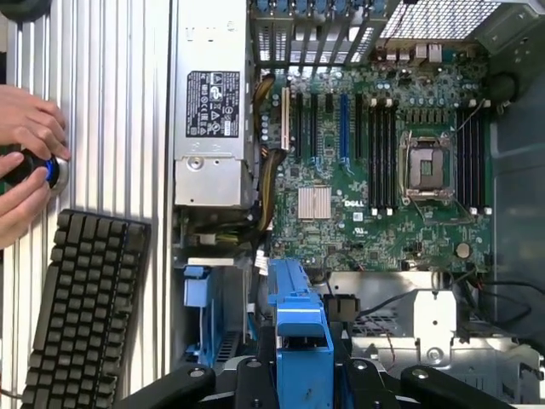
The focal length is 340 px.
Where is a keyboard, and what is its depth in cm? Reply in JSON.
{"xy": [99, 255], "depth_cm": 45.4}
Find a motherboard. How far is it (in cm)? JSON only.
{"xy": [385, 175], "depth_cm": 46.4}
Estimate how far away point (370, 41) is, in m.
0.408
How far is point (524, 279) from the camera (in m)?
0.404
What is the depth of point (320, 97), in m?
0.469
